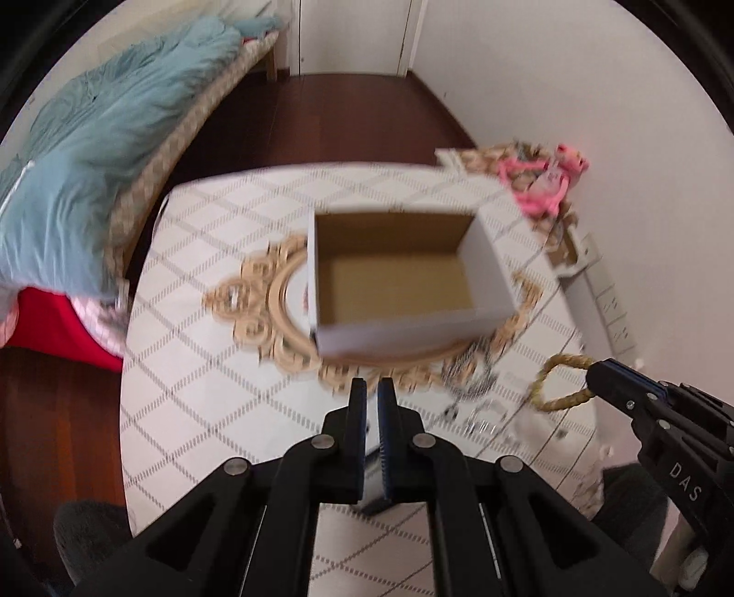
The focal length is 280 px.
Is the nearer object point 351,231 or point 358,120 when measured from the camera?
point 351,231

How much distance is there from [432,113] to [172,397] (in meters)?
1.89

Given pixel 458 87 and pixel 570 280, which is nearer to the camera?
pixel 570 280

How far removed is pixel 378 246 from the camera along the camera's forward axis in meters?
0.31

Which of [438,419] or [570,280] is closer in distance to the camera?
[438,419]

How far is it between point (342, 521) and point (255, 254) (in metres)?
0.30

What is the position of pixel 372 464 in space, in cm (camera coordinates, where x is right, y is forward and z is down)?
(0.3, 22.7, 13.6)

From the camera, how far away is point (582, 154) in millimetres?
556

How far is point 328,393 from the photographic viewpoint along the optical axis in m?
0.25

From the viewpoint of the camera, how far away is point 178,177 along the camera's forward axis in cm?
96.6

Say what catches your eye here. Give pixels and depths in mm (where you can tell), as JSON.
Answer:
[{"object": "rumpled blue quilt", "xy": [92, 152]}, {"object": "tan rope bracelet", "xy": [557, 383]}, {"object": "open white box", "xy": [404, 280], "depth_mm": 310}, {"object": "bench", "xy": [206, 367], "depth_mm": 246}, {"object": "bed", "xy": [152, 183], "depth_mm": 395}]

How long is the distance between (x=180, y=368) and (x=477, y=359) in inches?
12.32

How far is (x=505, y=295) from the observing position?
0.796 ft

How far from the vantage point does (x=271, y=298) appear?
286 millimetres

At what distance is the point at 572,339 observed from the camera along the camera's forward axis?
0.31 meters

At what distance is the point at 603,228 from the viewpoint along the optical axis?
561mm

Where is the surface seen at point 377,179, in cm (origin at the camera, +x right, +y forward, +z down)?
(1.2, 38.2, -19.5)

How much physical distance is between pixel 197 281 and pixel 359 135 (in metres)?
1.24
